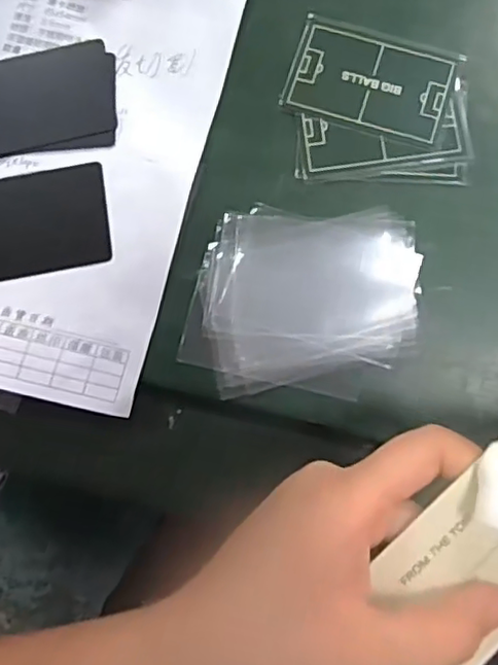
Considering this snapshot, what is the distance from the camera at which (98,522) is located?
1144 mm

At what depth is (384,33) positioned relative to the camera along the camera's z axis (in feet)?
1.028

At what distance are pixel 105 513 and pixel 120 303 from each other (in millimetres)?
888

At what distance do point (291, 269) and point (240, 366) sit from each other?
53 mm

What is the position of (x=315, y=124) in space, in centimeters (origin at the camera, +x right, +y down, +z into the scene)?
(3.4, -10.9, 31.4)

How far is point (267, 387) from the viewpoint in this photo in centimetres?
31.4

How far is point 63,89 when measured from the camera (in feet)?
1.097

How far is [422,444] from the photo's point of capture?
0.233m

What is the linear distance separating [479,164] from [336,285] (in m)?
0.097

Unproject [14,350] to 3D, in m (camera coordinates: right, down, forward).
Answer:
(-0.112, 0.006, 0.331)

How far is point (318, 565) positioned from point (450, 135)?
0.690 feet

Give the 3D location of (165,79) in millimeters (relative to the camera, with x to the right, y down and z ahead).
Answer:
(-45, -136, 330)

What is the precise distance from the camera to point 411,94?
307mm

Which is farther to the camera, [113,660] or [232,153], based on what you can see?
[232,153]

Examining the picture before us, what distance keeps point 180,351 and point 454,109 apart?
0.610ft

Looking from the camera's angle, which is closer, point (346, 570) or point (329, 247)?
point (346, 570)

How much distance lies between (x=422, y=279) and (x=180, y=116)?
15.2cm

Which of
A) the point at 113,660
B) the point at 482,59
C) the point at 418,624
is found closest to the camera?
the point at 418,624

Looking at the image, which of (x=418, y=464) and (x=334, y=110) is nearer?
(x=418, y=464)

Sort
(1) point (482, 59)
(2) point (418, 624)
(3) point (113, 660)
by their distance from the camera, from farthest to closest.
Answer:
(1) point (482, 59)
(3) point (113, 660)
(2) point (418, 624)

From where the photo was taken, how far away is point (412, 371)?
304mm

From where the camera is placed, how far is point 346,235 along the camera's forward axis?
311mm

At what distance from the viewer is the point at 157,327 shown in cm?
32.2
